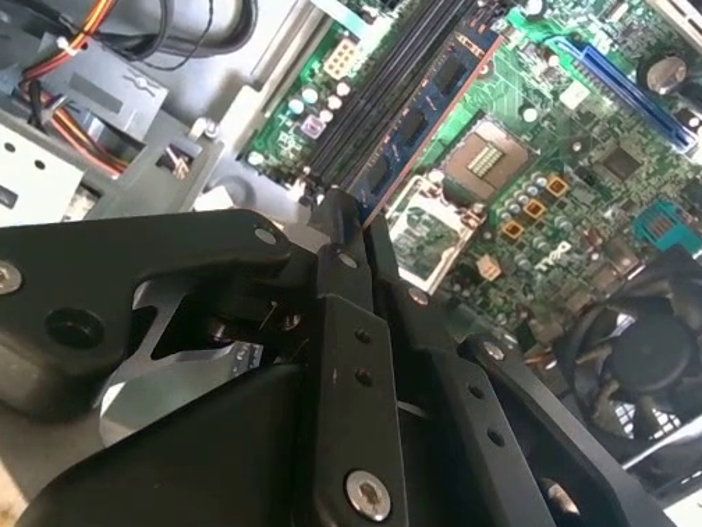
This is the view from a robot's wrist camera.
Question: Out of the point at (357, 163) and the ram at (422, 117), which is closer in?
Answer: the ram at (422, 117)

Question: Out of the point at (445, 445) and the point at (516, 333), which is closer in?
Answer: the point at (445, 445)

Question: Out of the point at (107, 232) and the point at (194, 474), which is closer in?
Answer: the point at (194, 474)

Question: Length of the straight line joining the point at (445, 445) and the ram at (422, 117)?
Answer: 9.1 centimetres

